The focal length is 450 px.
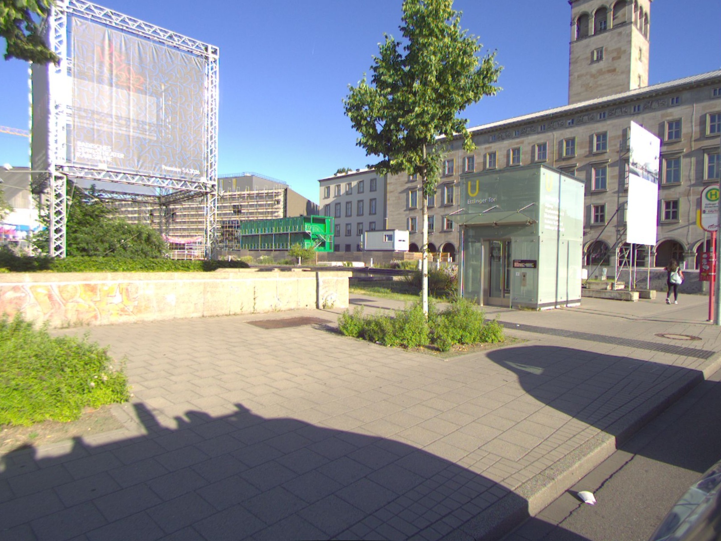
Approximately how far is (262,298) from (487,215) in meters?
7.75

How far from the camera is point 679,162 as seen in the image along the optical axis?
4976 cm

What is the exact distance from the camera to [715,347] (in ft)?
26.4

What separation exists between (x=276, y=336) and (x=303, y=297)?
148 inches

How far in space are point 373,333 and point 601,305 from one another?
1067 centimetres

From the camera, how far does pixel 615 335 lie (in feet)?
28.9

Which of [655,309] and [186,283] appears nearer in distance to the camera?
[186,283]

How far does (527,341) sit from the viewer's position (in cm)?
812

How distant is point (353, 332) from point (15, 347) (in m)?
5.03

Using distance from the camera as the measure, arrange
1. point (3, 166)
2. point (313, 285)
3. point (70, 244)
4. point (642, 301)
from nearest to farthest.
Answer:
1. point (313, 285)
2. point (3, 166)
3. point (70, 244)
4. point (642, 301)

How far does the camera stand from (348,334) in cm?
797

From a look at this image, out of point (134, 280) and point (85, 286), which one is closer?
point (85, 286)

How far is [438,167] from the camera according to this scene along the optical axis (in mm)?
8188

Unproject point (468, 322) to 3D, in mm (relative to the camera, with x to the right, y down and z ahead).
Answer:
(1837, 853, 7707)

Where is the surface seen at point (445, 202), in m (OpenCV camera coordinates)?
(13.17, -10.11, 69.75)

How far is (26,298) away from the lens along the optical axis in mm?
7218

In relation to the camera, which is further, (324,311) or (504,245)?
(504,245)

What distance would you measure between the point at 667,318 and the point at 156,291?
12.6m

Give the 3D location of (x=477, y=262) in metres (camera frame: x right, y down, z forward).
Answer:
(3.87, -0.25, 14.95)

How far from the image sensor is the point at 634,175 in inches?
701

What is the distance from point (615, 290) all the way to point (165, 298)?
17403mm

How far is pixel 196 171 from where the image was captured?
1584cm

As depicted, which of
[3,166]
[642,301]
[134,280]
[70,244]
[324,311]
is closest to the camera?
[134,280]
